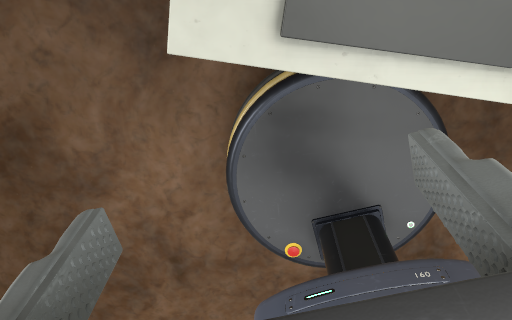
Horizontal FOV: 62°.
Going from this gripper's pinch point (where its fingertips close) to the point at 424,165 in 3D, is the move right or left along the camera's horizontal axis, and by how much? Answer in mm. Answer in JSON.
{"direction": "right", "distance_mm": 52}

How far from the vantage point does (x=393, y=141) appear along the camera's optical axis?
106.4 cm

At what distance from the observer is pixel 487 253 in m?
0.097

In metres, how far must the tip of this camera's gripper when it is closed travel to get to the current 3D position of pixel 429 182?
0.059

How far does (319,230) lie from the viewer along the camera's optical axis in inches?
45.25

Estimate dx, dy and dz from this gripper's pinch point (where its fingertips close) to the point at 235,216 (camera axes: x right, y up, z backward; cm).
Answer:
(-6.9, -17.9, -129.9)

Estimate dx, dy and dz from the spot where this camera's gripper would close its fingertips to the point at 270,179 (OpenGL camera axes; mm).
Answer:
(38, -38, -956)

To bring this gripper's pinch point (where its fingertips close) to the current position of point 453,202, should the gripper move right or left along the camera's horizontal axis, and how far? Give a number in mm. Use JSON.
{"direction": "right", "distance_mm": 51}

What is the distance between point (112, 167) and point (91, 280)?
4.309 ft

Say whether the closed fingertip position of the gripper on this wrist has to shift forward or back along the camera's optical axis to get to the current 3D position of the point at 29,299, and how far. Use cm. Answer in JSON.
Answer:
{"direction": "back", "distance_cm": 4.1}

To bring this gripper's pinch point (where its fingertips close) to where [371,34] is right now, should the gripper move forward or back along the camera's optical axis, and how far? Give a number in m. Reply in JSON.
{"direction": "forward", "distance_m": 0.246}

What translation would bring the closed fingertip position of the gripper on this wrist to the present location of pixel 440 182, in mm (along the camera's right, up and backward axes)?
(51, 6, 37)

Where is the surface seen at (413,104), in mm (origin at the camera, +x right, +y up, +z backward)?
(376, 133, -1025)

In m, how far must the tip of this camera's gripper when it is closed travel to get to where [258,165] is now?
0.940

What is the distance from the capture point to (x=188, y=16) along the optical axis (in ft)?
1.353

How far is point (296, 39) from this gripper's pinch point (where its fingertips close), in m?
0.297

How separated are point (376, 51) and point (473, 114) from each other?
1028 mm

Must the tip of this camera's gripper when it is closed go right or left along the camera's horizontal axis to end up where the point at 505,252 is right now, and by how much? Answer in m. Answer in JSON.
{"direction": "right", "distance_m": 0.051}

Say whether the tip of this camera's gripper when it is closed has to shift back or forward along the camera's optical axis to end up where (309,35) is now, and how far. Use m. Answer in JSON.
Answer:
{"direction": "forward", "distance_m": 0.247}

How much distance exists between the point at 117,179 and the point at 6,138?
361 millimetres
